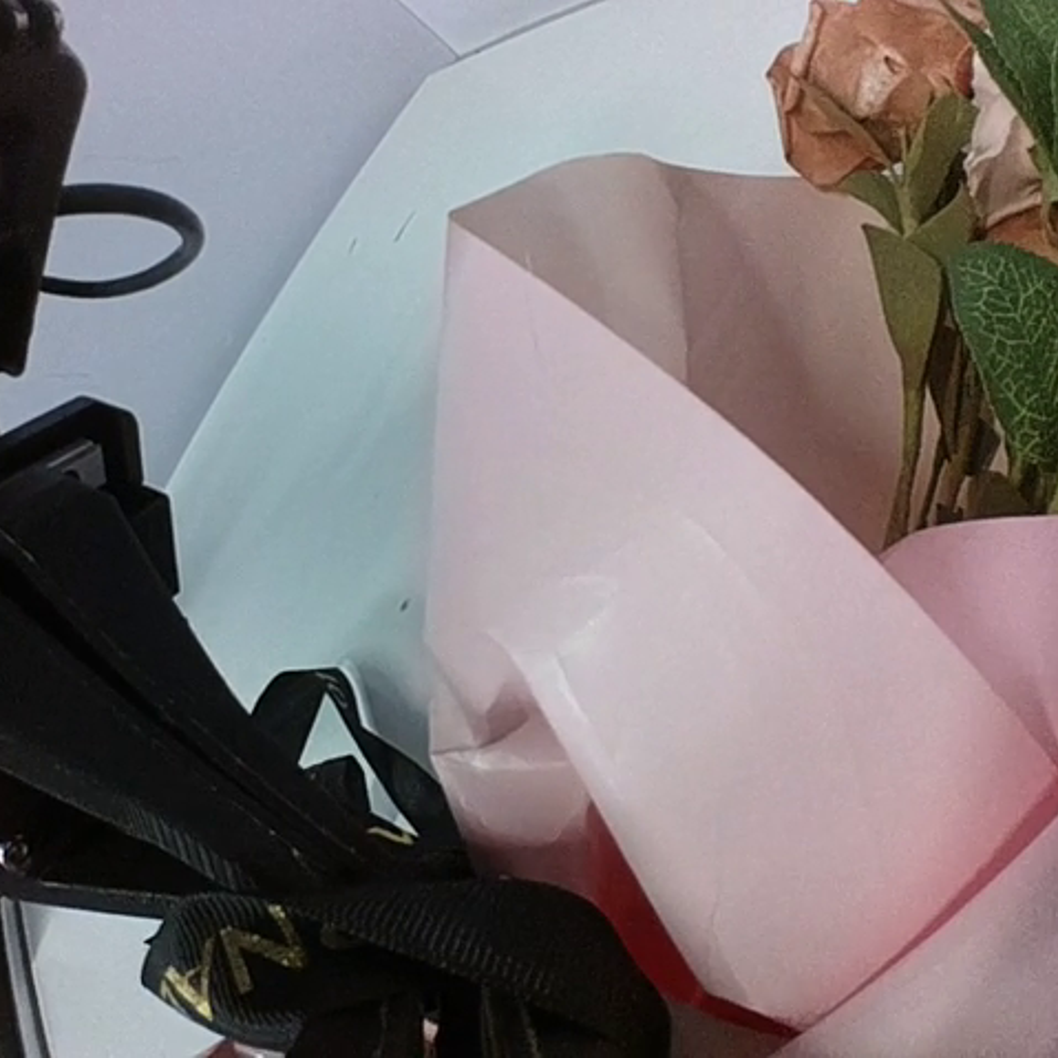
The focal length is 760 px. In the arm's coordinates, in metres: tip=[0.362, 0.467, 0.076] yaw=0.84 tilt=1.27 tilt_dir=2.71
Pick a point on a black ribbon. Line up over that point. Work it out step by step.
Black ribbon: at (420, 950)
Where the gripper would land: (708, 941)
Error right in the image ≈ 0.014 m (measured parallel to the ground, though from here the point appears left of the landing spot)
Error up in the image ≈ -0.009 m
Image right, in the arm's axes = (cos(yaw), sin(yaw)) = (cos(0.84), sin(0.84)) = (0.667, 0.745)
Image up, in the arm's axes = (-sin(yaw), cos(yaw)) = (-0.745, 0.667)
Move = error right × image right + error up × image up = 0.014 × (0.667, 0.745) + (-0.009) × (-0.745, 0.667) = (0.016, 0.004) m
New position = tip + move = (0.362, 0.467) + (0.016, 0.004) = (0.378, 0.471) m
Length of the move = √(0.016² + 0.004²) = 0.016 m
Lined up before moving (within 0.02 m)? 0.016 < 0.02, so yes
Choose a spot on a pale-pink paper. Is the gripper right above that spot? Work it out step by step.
Pale-pink paper: at (707, 727)
Where the gripper would land: (708, 941)
Error right in the image ≈ 0.045 m
Error up in the image ≈ 0.008 m
Image right, in the arm's axes = (cos(yaw), sin(yaw)) = (cos(0.84), sin(0.84)) = (0.667, 0.745)
Image up, in the arm's axes = (-sin(yaw), cos(yaw)) = (-0.745, 0.667)
Move = error right × image right + error up × image up = 0.045 × (0.667, 0.745) + 0.008 × (-0.745, 0.667) = (0.024, 0.039) m
New position = tip + move = (0.362, 0.467) + (0.024, 0.039) = (0.386, 0.506) m
Length of the move = √(0.024² + 0.039²) = 0.046 m
Lined up (within 0.02 m)? 0.046 ≥ 0.02, so no
